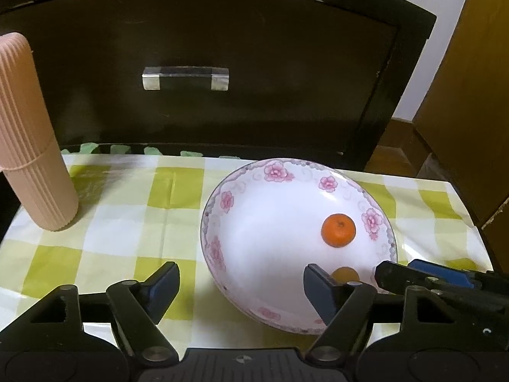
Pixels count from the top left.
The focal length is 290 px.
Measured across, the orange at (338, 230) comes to 3.5cm.
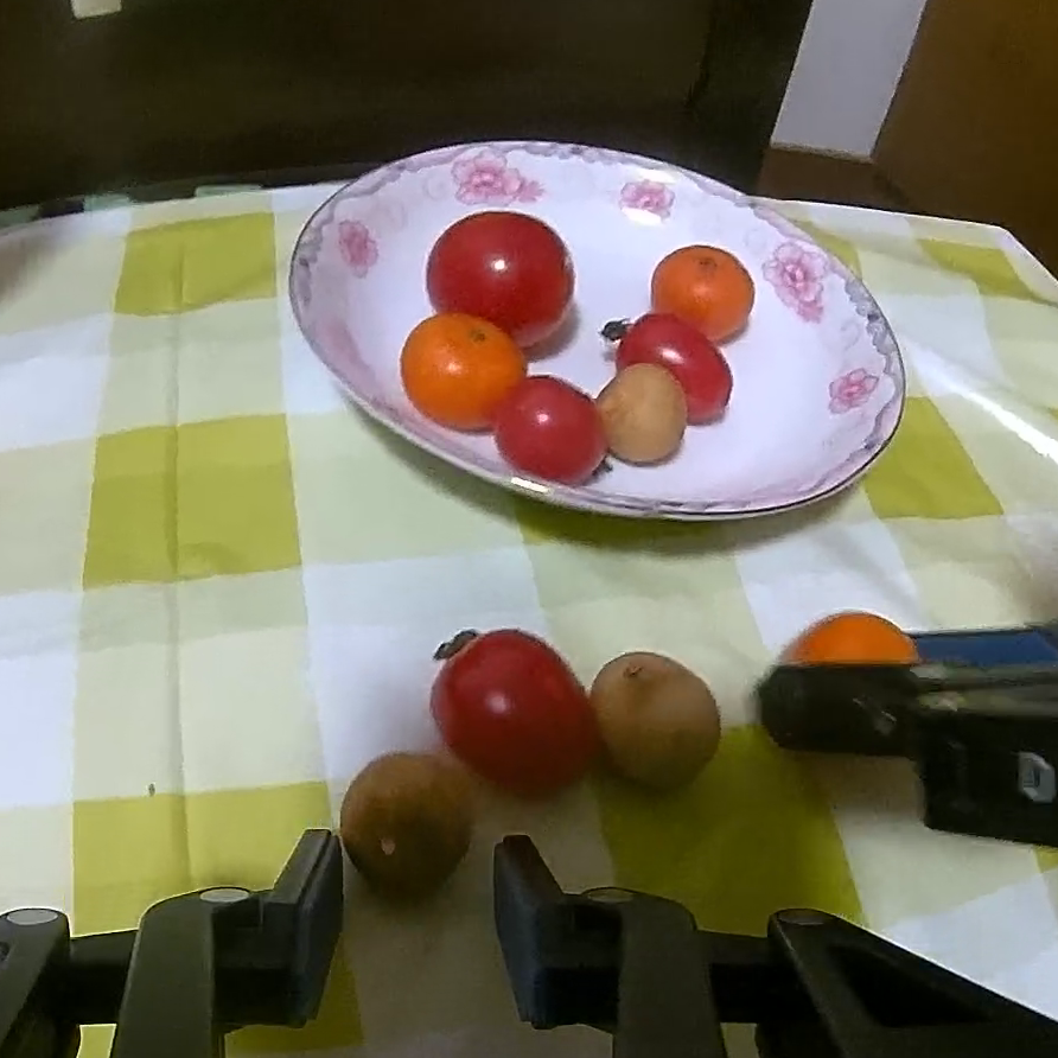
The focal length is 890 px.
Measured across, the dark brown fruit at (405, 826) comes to 2.8cm.
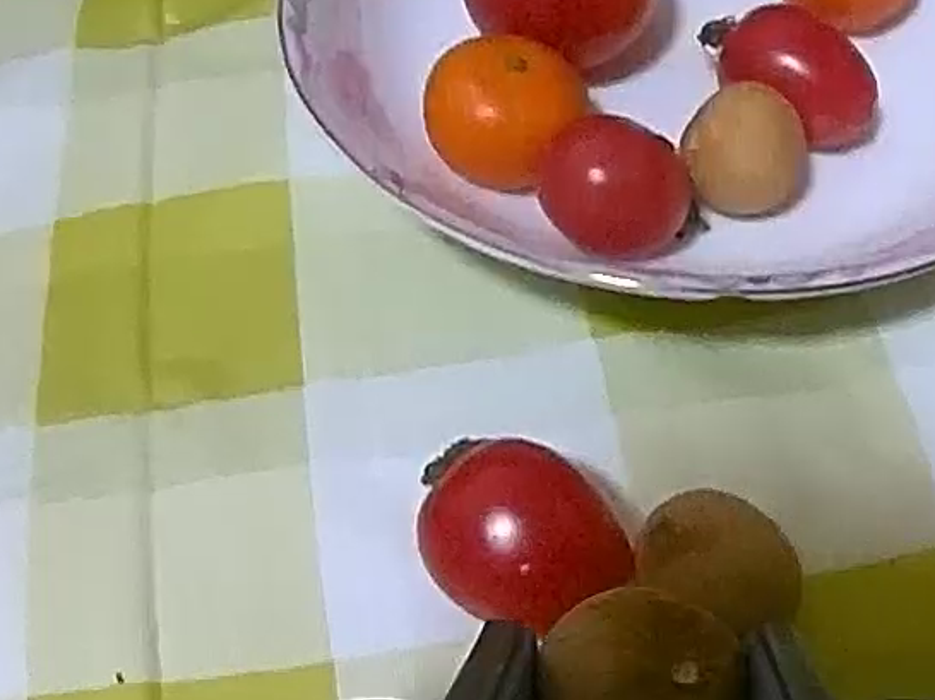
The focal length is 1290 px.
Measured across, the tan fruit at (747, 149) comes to 2.4cm.
